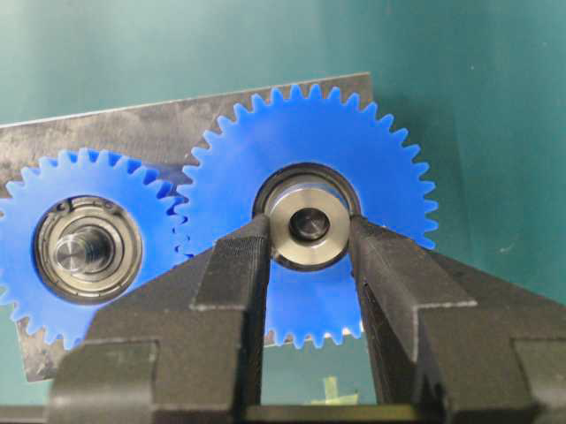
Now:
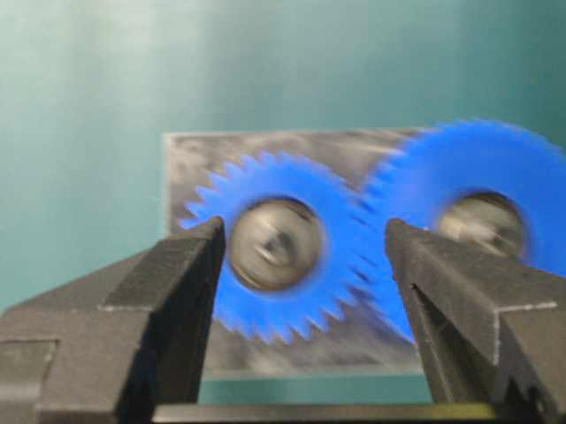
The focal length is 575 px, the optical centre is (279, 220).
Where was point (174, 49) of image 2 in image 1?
out of view
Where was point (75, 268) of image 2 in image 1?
out of view
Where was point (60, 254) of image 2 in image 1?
out of view
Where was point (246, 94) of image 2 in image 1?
[77, 65]
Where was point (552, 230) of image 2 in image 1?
[382, 199]
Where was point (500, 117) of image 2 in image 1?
[357, 60]
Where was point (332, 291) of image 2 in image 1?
hidden
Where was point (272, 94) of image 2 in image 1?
[106, 63]
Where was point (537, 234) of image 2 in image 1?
[367, 206]
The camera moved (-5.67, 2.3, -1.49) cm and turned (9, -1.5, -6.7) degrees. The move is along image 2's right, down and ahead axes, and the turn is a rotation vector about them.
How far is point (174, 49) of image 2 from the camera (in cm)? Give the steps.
In image 1: out of view, so can't triangulate
Estimated depth ~ 26.6 cm
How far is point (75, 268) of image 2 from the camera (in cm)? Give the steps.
In image 1: out of view, so can't triangulate
Estimated depth ~ 25.6 cm
